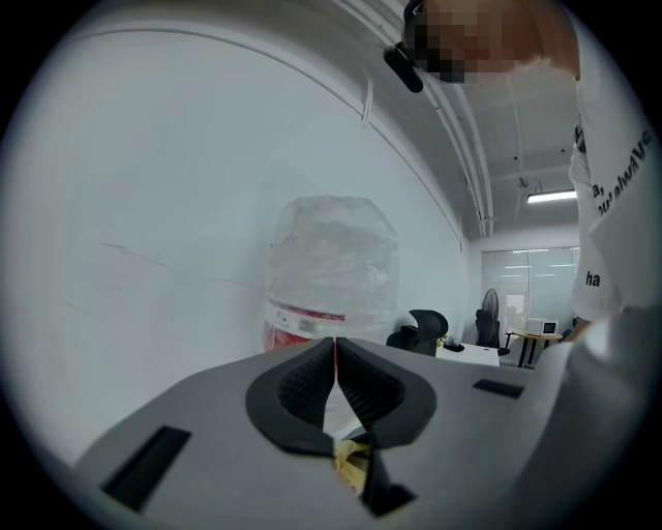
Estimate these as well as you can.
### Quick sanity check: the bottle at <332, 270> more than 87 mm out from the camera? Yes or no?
Yes

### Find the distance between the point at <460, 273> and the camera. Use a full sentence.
The distance between the lens and the point at <460, 273> is 201.5 cm.

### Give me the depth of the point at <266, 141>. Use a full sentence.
The camera sees the point at <266, 141> at a depth of 37.0 cm.

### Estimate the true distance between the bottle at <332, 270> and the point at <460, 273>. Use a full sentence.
A straight line from the bottle at <332, 270> to the point at <460, 273> would be 269.9 cm long.

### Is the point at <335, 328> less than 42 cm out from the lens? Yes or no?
Yes

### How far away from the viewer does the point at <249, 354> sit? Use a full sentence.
From the lens, the point at <249, 354> is about 32.3 cm away.

